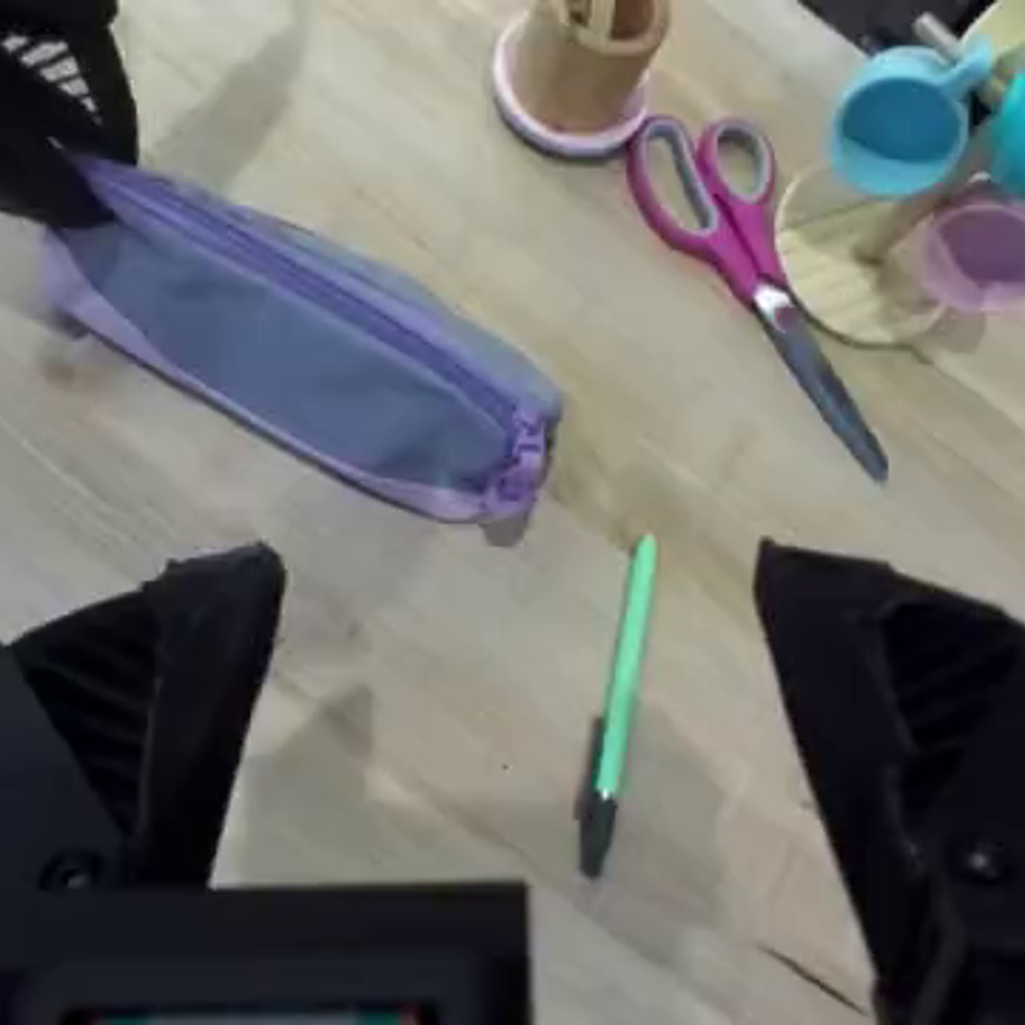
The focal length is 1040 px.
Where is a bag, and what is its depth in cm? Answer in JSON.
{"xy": [288, 328], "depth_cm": 37.2}
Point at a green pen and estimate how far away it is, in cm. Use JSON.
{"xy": [599, 798], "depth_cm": 42.9}
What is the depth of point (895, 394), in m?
0.516
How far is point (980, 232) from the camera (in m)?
0.464
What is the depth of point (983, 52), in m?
0.403
